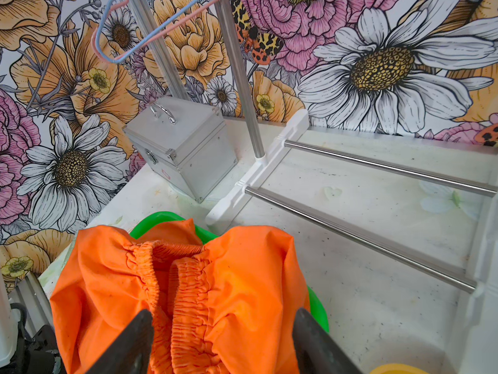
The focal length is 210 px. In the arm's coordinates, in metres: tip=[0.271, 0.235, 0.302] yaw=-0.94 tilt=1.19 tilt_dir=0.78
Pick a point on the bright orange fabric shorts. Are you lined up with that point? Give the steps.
Bright orange fabric shorts: at (222, 293)
Spot straight below the gripper: (273, 355)
Gap right in the image: about -0.056 m
Gap up in the image: about 0.061 m
Image right, in the arm's axes = (cos(yaw), sin(yaw)) = (cos(-0.94), sin(-0.94)) = (0.590, -0.808)
Image up, in the arm's axes = (-sin(yaw), cos(yaw)) = (0.808, 0.590)
Move = gap right * image right + gap up * image up = -0.056 * (0.590, -0.808) + 0.061 * (0.808, 0.590) = (0.016, 0.081) m
Goal = tip + move = (0.271, 0.235) + (0.016, 0.081) = (0.287, 0.316) m
Distance to move = sqrt(0.016^2 + 0.081^2) = 0.083 m
Lined up (within 0.02 m)? 0.083 >= 0.02, so no
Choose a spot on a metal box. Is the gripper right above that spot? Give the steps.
Metal box: at (186, 149)
Spot straight below the gripper: (273, 355)
Gap right in the image: about -0.138 m
Gap up in the image: about 0.341 m
Image right, in the arm's axes = (cos(yaw), sin(yaw)) = (cos(-0.94), sin(-0.94)) = (0.590, -0.808)
Image up, in the arm's axes = (-sin(yaw), cos(yaw)) = (0.808, 0.590)
Move = gap right * image right + gap up * image up = -0.138 * (0.590, -0.808) + 0.341 * (0.808, 0.590) = (0.194, 0.313) m
Goal = tip + move = (0.271, 0.235) + (0.194, 0.313) = (0.465, 0.548) m
Distance to move = sqrt(0.194^2 + 0.313^2) = 0.368 m
Lined up (within 0.02 m)? 0.368 >= 0.02, so no
